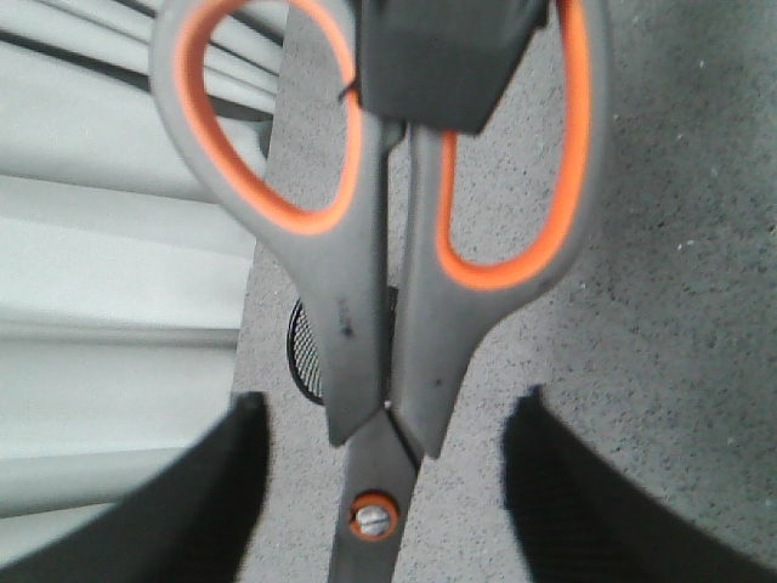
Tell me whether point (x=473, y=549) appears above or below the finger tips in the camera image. below
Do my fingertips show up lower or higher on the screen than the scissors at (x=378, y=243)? lower
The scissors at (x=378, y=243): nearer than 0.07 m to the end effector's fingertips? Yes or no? yes
